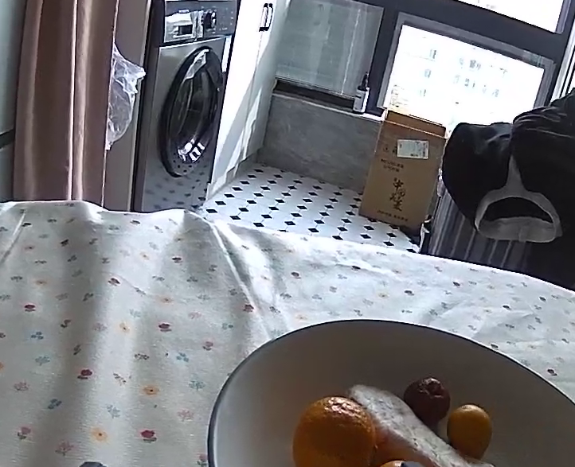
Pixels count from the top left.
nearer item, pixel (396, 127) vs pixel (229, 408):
pixel (229, 408)
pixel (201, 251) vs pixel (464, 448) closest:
pixel (464, 448)
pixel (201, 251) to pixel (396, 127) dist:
2128 millimetres
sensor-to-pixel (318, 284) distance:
428 millimetres
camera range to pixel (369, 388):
289 millimetres
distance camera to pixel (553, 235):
1120 millimetres
